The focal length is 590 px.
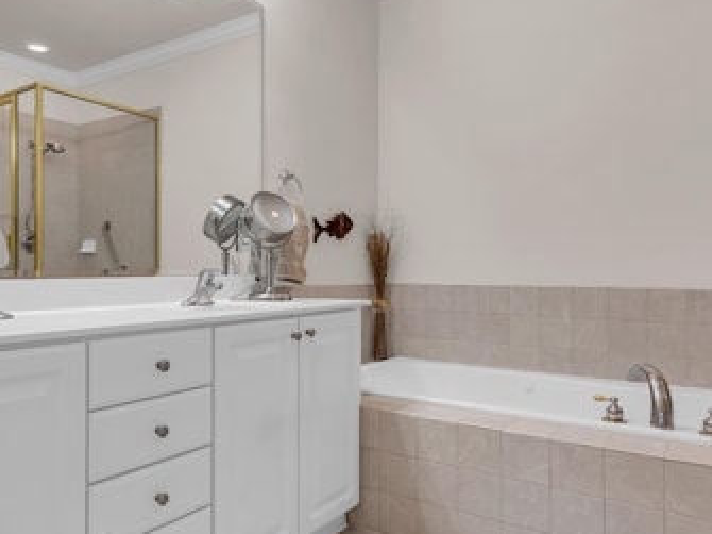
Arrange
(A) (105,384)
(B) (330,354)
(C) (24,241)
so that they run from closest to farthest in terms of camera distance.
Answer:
(A) (105,384)
(C) (24,241)
(B) (330,354)

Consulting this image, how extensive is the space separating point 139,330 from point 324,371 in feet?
2.47

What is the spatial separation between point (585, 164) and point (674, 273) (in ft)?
1.84

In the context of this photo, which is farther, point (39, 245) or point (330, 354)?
point (330, 354)

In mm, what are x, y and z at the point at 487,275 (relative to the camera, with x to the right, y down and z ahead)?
(599, 42, 2789)

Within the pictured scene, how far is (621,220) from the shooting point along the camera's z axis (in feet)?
8.26

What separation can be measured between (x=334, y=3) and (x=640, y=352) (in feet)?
6.66

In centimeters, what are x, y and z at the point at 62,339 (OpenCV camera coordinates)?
(-57, 14, 108)

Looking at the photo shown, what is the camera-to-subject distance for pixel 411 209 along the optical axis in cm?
298

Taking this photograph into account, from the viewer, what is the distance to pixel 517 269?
8.94 feet

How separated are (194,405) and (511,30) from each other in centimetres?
225

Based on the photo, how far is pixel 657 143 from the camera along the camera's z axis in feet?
8.05

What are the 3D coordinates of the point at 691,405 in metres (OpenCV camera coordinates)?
(1.24, 0.52, 2.30)

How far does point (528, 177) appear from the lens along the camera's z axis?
2.70m

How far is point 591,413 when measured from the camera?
7.97 ft

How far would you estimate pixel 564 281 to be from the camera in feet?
8.61

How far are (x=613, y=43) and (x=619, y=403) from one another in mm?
1460

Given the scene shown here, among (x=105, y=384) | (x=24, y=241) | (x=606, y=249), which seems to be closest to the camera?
(x=105, y=384)

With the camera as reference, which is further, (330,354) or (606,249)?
(606,249)

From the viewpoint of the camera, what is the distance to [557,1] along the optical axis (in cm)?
265

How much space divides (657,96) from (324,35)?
142cm

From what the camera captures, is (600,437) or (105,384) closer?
(105,384)

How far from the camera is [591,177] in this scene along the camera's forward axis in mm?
2576
